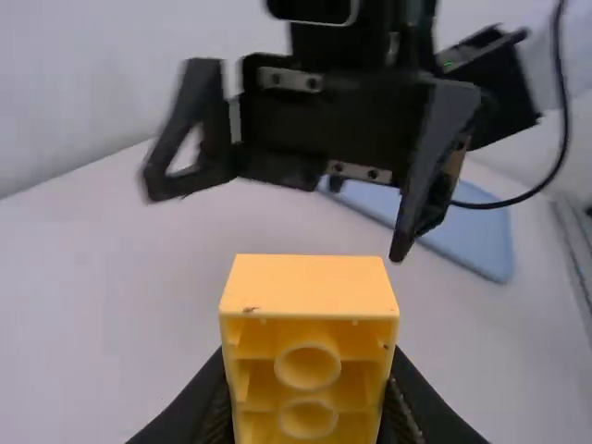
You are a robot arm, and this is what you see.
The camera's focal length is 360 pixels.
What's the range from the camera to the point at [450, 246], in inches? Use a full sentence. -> The distance from the camera to the point at [450, 246] is 20.5 inches.
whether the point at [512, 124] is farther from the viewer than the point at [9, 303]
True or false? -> False
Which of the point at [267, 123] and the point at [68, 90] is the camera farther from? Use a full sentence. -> Given the point at [267, 123] and the point at [68, 90], the farther one from the lens is the point at [68, 90].
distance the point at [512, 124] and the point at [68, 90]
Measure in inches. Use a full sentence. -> A string stretched from the point at [512, 124] to the point at [68, 90] would measure 17.0 inches.
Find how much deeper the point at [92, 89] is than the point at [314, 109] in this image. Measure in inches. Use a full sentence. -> In this image, the point at [92, 89] is behind the point at [314, 109] by roughly 8.8 inches.
